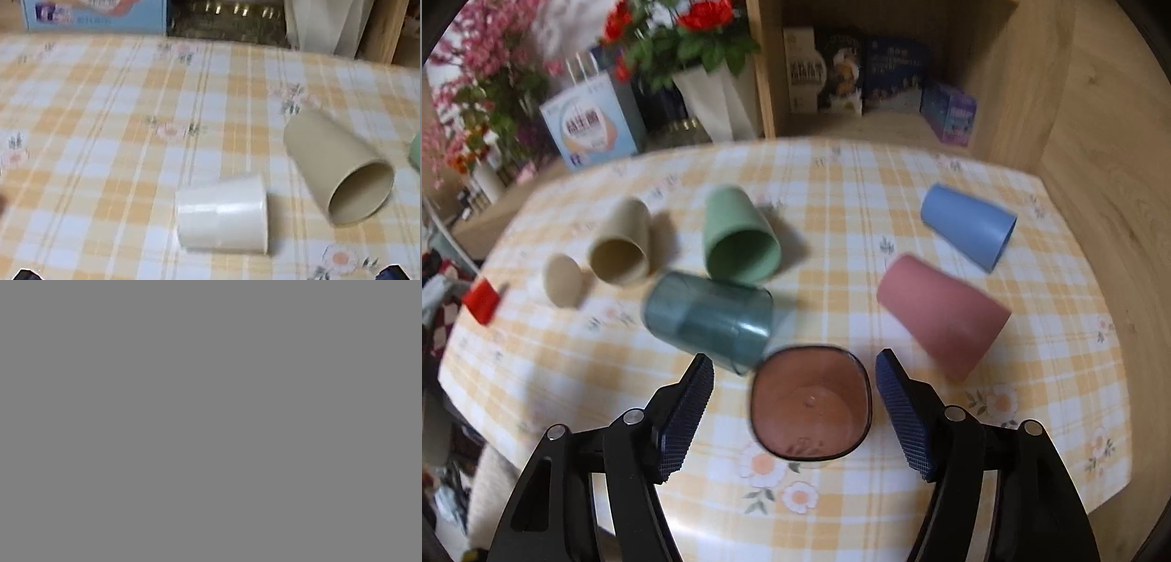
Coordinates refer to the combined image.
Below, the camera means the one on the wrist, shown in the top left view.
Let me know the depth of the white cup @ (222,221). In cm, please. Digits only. 29.1
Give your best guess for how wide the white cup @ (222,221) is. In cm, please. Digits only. 6.7
